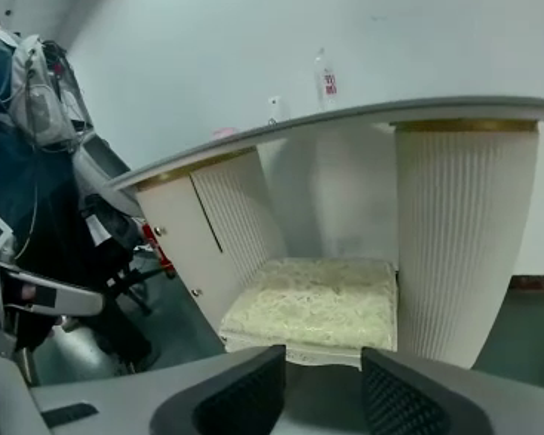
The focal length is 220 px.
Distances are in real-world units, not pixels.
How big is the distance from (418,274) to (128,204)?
93.5 centimetres

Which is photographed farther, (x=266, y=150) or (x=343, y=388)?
(x=266, y=150)

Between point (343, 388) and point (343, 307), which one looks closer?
point (343, 307)

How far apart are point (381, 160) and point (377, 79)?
0.27 m

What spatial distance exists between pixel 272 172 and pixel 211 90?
1.489ft

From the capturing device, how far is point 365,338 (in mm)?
293

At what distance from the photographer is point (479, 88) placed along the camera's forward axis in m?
0.45

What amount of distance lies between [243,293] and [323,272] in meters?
0.19

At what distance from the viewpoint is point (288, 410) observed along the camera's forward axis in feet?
1.75

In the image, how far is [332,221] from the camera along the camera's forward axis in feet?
3.00

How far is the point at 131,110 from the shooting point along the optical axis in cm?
127.7

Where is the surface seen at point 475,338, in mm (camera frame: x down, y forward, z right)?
(284, 346, 474)

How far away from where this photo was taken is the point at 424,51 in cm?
49.6

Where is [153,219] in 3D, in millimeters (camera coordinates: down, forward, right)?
(2, 584, -316)

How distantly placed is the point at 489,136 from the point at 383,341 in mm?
344

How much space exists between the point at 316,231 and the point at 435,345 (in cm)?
65.9

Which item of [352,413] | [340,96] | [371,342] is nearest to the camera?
[371,342]

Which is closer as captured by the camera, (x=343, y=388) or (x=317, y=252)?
(x=343, y=388)

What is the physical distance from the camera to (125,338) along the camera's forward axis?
78.3 cm

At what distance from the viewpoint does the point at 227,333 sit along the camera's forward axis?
42.4cm

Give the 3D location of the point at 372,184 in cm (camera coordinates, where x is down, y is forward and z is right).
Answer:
(-13.0, 76.7, 36.6)

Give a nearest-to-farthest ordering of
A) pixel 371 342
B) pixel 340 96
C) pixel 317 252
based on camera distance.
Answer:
pixel 371 342 → pixel 340 96 → pixel 317 252

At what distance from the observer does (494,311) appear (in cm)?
31.5
